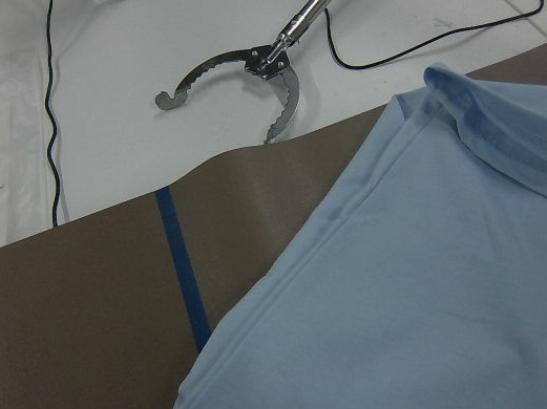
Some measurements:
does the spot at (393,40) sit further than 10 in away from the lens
yes
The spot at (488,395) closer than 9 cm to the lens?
no
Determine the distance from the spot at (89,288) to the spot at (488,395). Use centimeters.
23.2 cm
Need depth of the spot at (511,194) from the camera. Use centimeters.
29.5 cm
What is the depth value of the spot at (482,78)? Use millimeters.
352 mm
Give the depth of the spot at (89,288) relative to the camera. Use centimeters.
30.1 cm
